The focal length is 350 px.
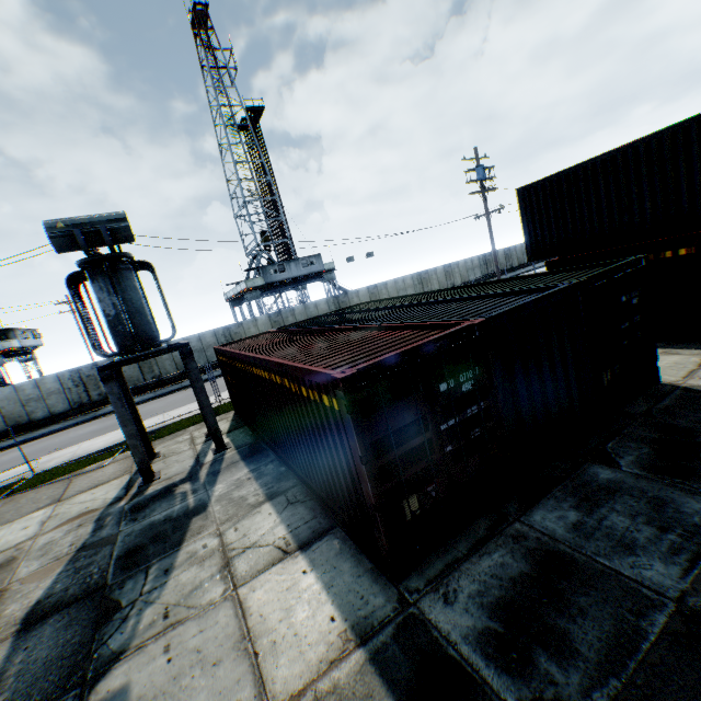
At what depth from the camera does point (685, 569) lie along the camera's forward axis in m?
3.99

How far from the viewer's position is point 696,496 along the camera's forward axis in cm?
489

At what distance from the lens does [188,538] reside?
7109 millimetres

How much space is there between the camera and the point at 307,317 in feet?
111

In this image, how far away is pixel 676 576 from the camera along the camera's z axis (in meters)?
3.93

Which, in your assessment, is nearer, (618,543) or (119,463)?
(618,543)

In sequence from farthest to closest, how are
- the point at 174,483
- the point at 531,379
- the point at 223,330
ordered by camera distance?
the point at 223,330, the point at 174,483, the point at 531,379

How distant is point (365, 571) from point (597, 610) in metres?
2.83

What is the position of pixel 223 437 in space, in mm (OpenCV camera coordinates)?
(-4534, 3121, 12562)

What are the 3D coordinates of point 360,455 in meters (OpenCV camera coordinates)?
(0.13, 1.33, 4.45)

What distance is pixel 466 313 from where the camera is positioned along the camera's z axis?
6.98 meters

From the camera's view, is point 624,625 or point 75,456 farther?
point 75,456

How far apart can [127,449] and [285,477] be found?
945 cm

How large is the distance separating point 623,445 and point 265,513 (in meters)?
6.98

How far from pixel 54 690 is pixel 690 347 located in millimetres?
14857

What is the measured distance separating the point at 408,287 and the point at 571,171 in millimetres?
27037

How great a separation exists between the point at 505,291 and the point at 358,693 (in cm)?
725

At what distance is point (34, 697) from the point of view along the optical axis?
15.0 ft

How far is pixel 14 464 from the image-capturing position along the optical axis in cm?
1744

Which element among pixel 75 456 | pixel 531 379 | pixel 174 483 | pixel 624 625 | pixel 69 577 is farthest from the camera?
pixel 75 456

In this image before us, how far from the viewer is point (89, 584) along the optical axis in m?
6.52

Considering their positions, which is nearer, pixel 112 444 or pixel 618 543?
pixel 618 543

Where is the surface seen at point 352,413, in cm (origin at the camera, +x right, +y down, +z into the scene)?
(2, 78, 436)
